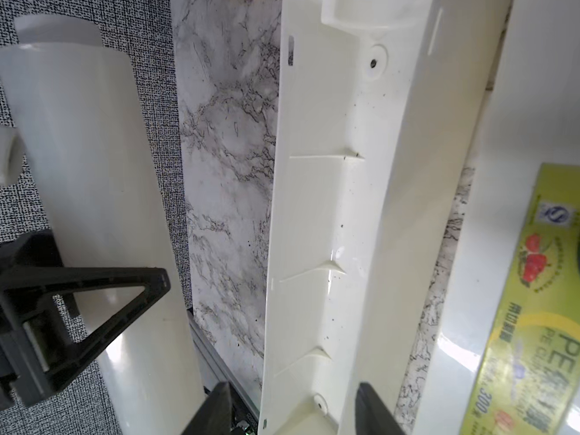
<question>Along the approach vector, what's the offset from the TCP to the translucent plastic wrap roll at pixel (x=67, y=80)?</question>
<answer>112 millimeters</answer>
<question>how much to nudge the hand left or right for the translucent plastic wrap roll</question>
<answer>left: 124 millimeters</answer>
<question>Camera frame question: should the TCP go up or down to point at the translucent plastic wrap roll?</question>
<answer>up</answer>
